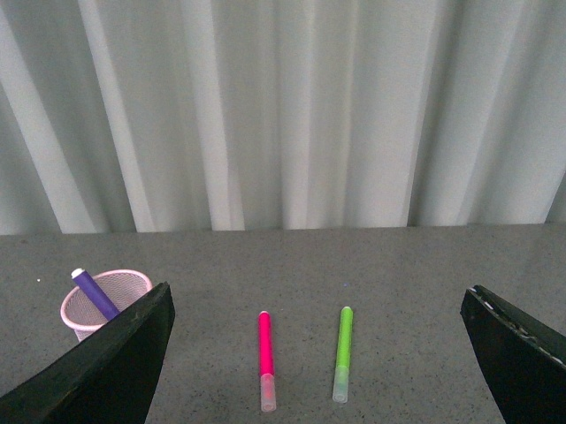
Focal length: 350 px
Give the lateral move that would center the gripper on the pink pen near x=263, y=320. 3.4 cm left.
Does the purple pen near x=81, y=277 lie on the left-hand or right-hand side of the gripper? Left.
In gripper-forward terms, how far away is the purple pen near x=81, y=277 from the tips? About 17.2 cm.
How far ahead of the fingertips, in the direction they point, is the pink pen near x=263, y=320? About 25.4 cm.
